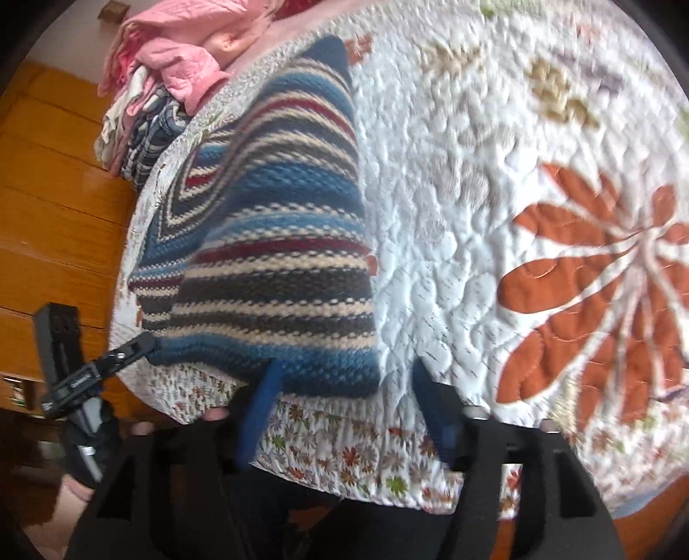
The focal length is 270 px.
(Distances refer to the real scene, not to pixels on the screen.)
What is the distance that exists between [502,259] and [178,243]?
0.268 metres

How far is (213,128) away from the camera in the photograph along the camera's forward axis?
1.362 feet

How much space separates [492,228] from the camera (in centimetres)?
13.2

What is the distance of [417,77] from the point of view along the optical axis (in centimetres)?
18.4

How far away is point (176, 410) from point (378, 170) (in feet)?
1.212

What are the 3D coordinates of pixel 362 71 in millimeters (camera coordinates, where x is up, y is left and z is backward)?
(262, -21, -229)

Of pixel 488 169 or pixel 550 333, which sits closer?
pixel 550 333

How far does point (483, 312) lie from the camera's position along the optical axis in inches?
4.94

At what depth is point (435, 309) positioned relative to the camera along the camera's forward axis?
5.51 inches

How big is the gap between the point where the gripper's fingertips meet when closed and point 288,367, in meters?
0.029

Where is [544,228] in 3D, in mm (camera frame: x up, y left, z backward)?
(37, -113, -115)

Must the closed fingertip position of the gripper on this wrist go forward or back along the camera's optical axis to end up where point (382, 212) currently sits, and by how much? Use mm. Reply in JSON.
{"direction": "forward", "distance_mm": 46}

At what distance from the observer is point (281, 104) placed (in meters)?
0.153

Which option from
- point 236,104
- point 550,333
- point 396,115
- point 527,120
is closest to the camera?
point 550,333

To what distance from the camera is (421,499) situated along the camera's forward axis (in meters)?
0.116

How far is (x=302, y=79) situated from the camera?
157 millimetres

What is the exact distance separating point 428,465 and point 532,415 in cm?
6.3

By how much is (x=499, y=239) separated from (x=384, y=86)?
0.655 feet

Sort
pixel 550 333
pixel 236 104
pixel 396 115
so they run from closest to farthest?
pixel 550 333 < pixel 396 115 < pixel 236 104

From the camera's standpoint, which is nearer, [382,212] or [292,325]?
[292,325]

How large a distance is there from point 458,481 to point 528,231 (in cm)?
14.5

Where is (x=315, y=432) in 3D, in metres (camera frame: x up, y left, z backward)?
(-0.095, 0.020, -0.162)

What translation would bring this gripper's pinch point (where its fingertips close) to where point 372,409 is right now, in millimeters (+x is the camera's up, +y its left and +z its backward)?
(-31, -15, -15)

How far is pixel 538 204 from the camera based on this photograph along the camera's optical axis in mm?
118

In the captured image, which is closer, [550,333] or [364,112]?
[550,333]

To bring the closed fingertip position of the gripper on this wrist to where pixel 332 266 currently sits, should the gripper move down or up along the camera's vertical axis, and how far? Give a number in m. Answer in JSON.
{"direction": "up", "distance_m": 0.050}

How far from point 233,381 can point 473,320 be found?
0.205 meters
